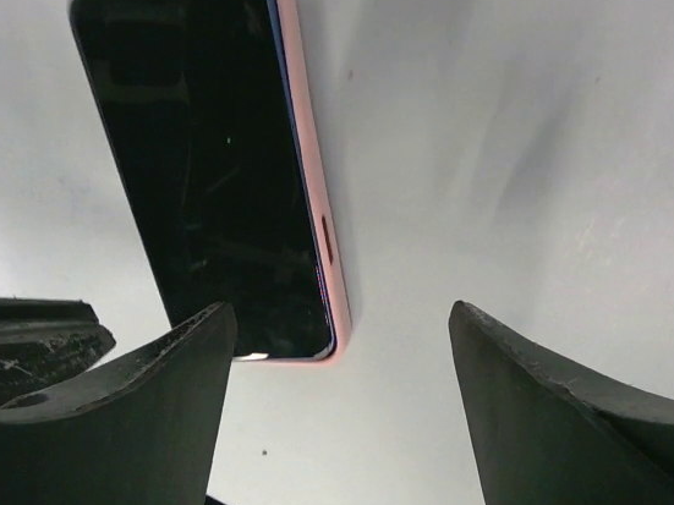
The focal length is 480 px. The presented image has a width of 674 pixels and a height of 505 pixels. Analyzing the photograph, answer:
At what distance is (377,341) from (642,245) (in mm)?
102

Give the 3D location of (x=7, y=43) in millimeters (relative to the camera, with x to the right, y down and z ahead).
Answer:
(-142, -90, 209)

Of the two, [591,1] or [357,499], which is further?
[357,499]

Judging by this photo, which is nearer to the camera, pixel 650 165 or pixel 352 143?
pixel 650 165

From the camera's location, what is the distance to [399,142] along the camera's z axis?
6.67 inches

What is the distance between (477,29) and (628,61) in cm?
4.5

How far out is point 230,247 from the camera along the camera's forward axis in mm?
188

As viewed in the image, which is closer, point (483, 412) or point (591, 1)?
point (483, 412)

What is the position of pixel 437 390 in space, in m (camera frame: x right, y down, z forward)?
(0.041, 0.057, 0.198)

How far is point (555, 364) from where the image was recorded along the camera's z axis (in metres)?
0.093

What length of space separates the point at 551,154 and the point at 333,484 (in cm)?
18.1

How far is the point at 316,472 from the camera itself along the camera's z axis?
23.7cm

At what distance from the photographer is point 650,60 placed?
0.138 metres

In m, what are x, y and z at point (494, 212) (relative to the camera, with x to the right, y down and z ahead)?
(0.055, -0.014, 0.167)

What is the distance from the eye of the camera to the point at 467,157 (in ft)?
0.536

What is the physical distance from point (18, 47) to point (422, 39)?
0.568 feet

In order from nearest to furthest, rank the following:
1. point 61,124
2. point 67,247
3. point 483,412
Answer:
1. point 483,412
2. point 61,124
3. point 67,247

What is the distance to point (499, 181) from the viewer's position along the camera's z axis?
6.41 inches

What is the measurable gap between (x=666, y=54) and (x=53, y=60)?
0.226 m

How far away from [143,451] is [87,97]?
174 mm

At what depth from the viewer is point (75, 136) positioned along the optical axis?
0.705 feet

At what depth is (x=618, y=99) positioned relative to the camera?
0.144 meters

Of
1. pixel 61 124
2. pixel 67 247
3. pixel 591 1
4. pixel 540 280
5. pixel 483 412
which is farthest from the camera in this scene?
pixel 67 247
